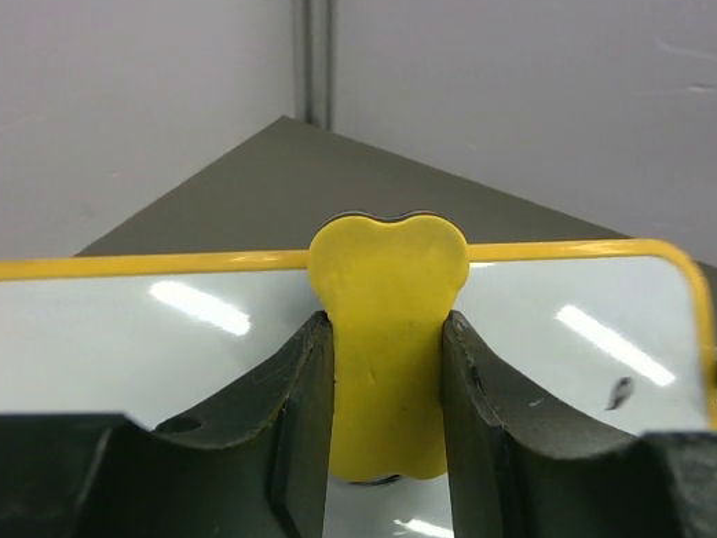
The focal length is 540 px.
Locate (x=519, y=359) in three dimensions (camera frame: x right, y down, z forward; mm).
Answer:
(51, 28, 167)

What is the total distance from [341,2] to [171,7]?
6.59 inches

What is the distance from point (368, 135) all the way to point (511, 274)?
0.409 metres

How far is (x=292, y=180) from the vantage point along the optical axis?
46.2cm

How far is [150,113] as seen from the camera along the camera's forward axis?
0.395 metres

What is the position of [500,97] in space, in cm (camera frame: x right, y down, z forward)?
(12.3, -15.0, 45.7)

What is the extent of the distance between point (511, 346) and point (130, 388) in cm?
11.3

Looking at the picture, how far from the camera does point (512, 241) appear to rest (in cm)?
41.8

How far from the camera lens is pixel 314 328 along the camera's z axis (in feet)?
0.431

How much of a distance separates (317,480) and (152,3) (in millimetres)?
353

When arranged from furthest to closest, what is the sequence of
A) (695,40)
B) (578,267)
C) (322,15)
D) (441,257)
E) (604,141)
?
(322,15) → (604,141) → (695,40) → (578,267) → (441,257)

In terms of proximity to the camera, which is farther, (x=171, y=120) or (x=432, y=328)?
(x=171, y=120)

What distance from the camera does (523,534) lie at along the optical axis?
63mm

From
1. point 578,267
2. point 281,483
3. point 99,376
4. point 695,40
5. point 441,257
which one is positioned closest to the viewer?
point 281,483

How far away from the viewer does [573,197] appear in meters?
0.477

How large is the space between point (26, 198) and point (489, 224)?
0.325 meters

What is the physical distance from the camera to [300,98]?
0.546 m

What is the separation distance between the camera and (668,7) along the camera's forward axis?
35.6cm

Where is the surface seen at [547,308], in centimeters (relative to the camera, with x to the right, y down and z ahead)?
(6.1, 1.3, 17.0)

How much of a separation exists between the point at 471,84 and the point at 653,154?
0.531 feet

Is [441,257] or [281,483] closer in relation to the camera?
[281,483]

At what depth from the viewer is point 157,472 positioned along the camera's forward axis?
0.047m

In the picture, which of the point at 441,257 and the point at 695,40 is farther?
the point at 695,40
